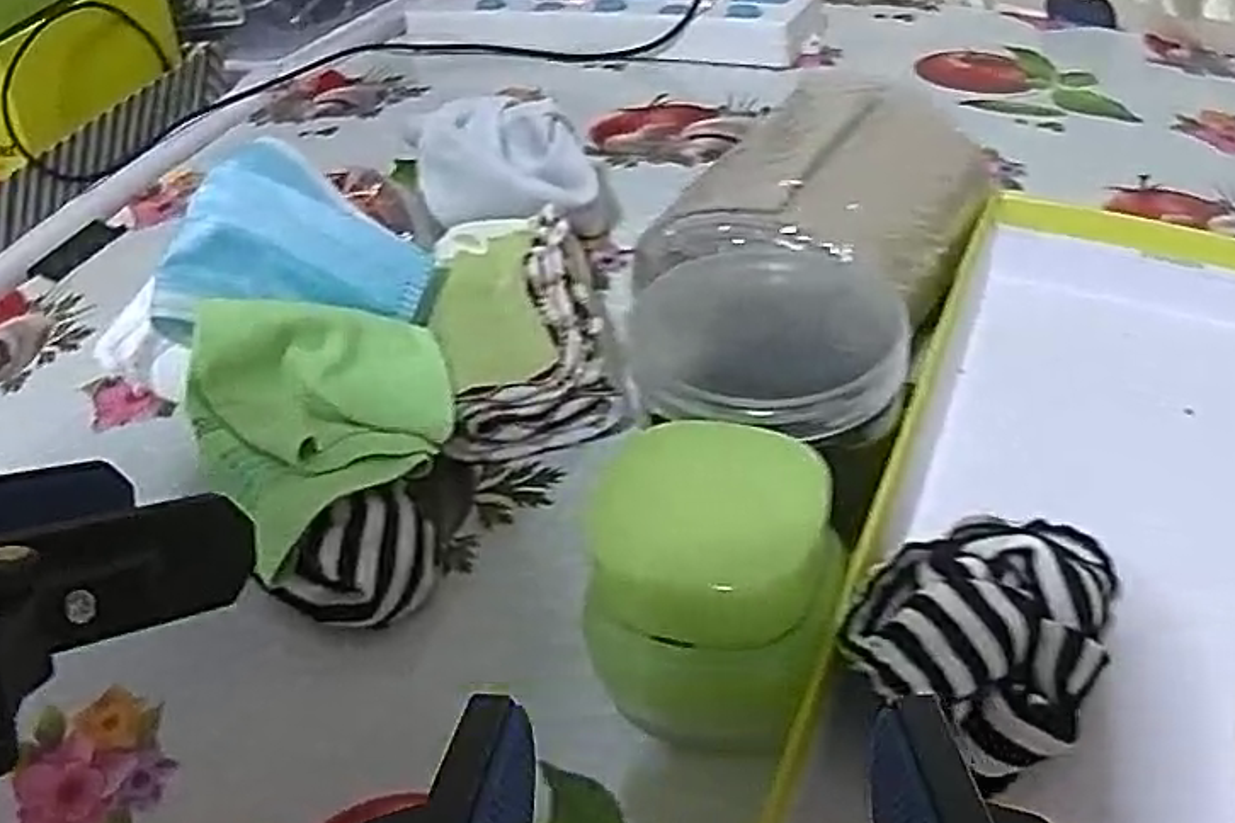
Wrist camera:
In the photo, the green cloth @ <318, 386> appears, relative to the dark tub @ <766, 352>, more to the left.
Carrying the green lidded jar to the striped black-and-white sock ball means a horizontal move to the right in the frame.
In this shot, the vertical image direction of the dark tub @ <766, 352> with respect to the green lidded jar is up.
direction to move the striped black-and-white sock ball to reach the blue face mask, left or right: left
Judged by distance to the camera, the green lidded jar versus the green cloth @ <318, 386> is closer.
Pushing the blue face mask to the striped black-and-white sock ball moves it, in depth from the camera, closer
In image terms, the vertical direction the striped black-and-white sock ball must move to reach the blue face mask is up.
